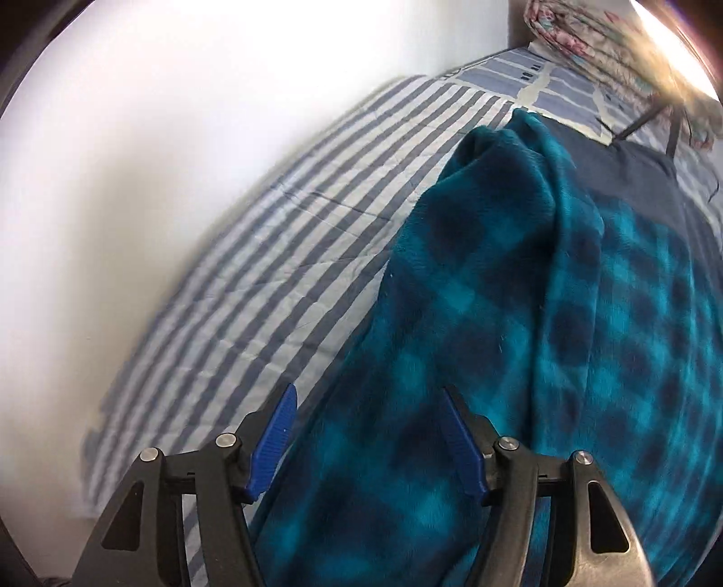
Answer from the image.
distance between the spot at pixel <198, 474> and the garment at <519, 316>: 173 millimetres.
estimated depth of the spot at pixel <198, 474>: 57 millimetres.
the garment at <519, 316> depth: 150 millimetres.
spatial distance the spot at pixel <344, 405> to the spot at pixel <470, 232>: 129 millimetres.
